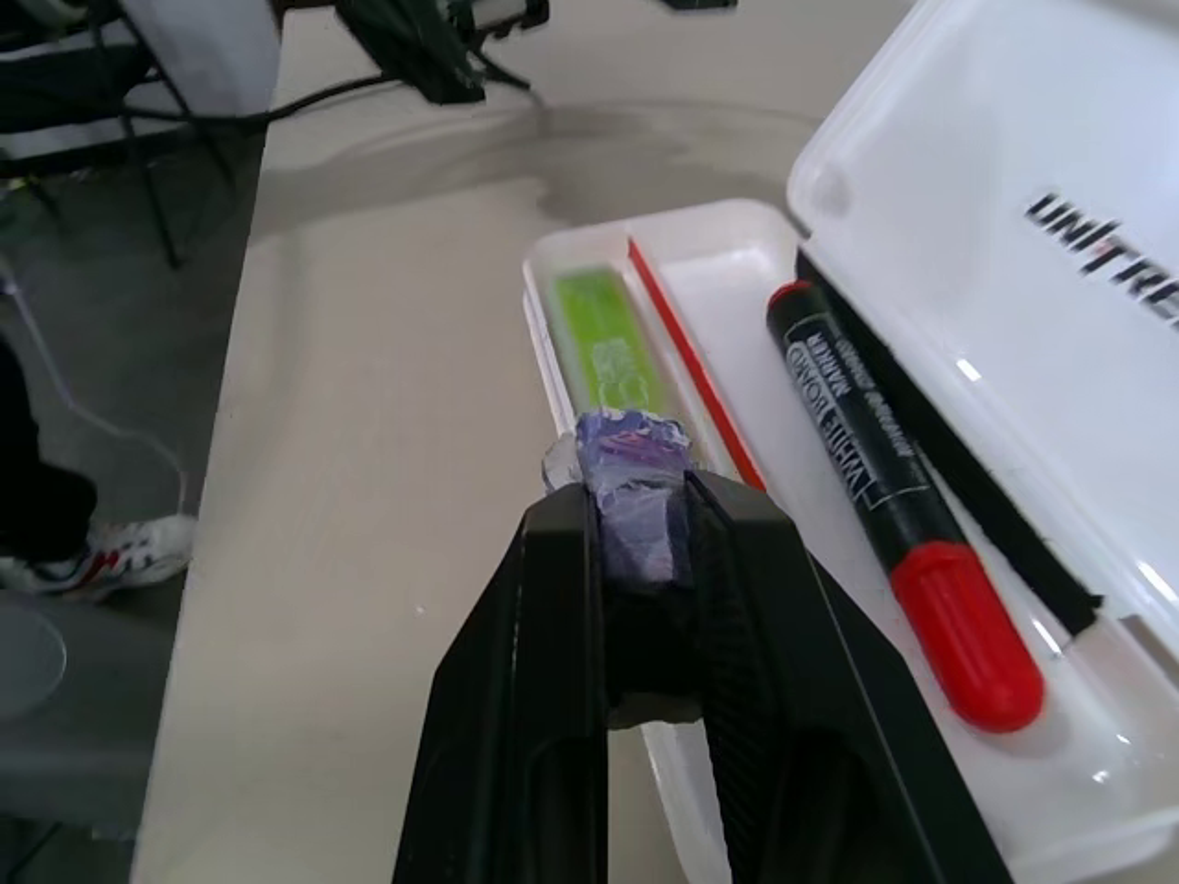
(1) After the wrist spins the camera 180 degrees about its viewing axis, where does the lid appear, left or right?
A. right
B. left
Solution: B. left
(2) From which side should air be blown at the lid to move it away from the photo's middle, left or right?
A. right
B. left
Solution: B. left
